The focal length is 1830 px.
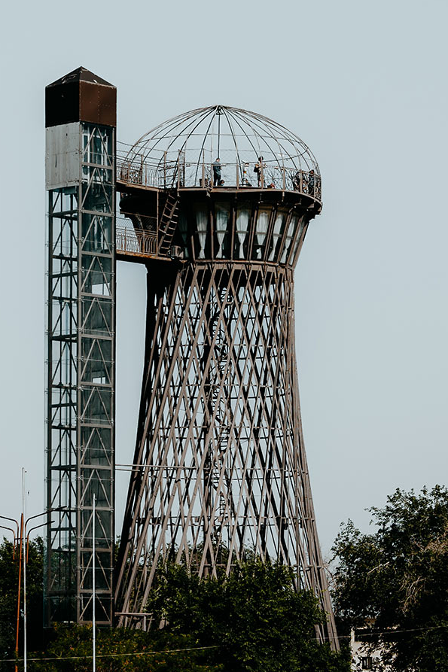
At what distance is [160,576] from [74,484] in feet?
18.4

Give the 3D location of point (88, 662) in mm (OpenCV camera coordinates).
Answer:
(-5191, 12511, 70284)

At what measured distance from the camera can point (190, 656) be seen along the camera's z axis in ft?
234

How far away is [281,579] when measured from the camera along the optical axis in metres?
77.1

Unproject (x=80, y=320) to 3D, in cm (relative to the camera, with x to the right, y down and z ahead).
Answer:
(-625, -68, 7938)

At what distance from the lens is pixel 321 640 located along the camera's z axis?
80.4 metres

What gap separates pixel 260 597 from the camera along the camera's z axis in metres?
74.6

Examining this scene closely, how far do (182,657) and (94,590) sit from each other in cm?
725

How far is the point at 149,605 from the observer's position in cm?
7810

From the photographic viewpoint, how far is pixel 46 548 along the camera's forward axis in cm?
8009

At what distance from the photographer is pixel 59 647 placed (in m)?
72.3

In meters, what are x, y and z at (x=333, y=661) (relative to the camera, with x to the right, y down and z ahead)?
(4.43, 13.22, 74.75)

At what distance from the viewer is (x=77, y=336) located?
79.5m

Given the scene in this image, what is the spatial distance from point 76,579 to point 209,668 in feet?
32.7

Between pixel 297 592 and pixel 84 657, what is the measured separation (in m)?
11.4

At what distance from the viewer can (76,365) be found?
79746 millimetres

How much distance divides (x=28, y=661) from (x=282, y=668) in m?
10.1

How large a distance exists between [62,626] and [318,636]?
11.6 meters
